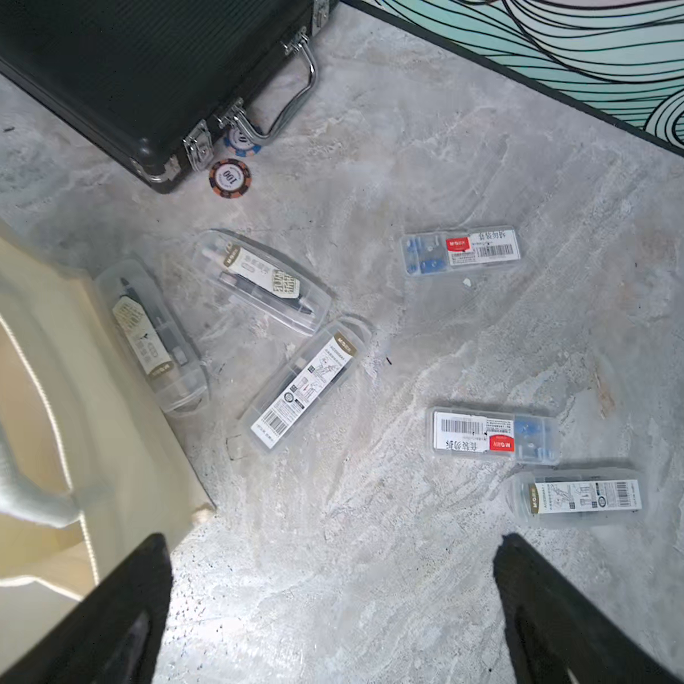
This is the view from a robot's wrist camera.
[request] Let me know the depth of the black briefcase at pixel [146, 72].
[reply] about 32.5 cm
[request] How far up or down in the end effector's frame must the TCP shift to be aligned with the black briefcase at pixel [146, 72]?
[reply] 13.1 cm up
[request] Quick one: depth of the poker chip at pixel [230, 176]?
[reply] about 38.5 cm
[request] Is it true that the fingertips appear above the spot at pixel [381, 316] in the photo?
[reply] no
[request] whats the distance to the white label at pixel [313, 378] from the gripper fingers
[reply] about 24.7 cm
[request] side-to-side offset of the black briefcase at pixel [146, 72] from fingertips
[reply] 15.3 cm left
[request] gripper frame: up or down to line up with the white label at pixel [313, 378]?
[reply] down
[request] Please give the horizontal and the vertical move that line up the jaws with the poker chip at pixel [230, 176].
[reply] 9.6 cm left; 5.2 cm up
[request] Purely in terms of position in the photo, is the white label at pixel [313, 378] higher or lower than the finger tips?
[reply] higher
